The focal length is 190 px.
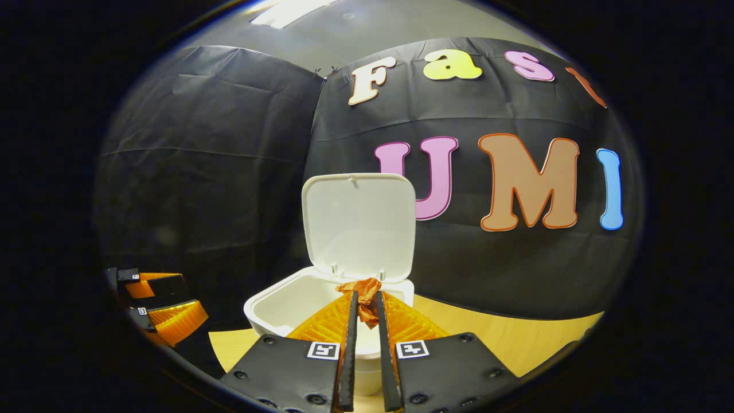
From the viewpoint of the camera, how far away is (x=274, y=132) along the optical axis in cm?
78.7

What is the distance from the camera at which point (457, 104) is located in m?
0.462

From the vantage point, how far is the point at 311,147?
1.041 meters

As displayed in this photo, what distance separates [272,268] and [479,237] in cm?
97.4

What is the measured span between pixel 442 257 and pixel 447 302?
0.669ft

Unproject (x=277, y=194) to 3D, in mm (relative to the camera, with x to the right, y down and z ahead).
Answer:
(-434, -177, 893)

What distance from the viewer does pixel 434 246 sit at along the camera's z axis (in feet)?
2.036

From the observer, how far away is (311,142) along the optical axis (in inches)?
40.79

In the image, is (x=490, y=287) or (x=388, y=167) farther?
(x=388, y=167)

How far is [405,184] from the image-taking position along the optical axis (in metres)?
0.275

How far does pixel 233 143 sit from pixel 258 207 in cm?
43.8

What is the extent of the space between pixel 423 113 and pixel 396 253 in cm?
59.6

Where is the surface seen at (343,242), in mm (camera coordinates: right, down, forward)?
(-33, 36, 339)

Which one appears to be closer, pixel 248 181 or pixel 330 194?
pixel 330 194

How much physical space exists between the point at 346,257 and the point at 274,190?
726 millimetres

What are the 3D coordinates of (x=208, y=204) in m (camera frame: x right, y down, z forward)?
(-0.781, -0.118, 0.718)

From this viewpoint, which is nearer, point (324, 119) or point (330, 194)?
point (330, 194)

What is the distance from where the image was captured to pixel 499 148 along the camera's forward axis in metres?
0.405

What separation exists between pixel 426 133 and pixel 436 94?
8.08 inches

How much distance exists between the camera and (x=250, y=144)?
80.6cm

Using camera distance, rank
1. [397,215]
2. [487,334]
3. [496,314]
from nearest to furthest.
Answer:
[397,215], [487,334], [496,314]

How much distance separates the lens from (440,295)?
62.3 centimetres

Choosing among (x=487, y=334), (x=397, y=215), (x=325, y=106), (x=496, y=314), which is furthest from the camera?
(x=325, y=106)
